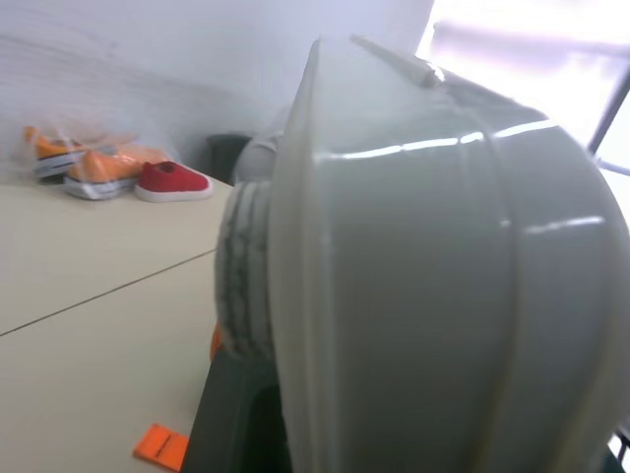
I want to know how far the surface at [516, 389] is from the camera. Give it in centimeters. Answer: 4.9 cm.
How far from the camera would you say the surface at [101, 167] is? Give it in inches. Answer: 23.2 in.
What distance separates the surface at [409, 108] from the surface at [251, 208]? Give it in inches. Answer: 1.3 in.
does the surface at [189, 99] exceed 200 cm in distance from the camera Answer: No.
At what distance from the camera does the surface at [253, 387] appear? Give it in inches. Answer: 2.5 in.
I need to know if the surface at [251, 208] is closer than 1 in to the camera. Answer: No.
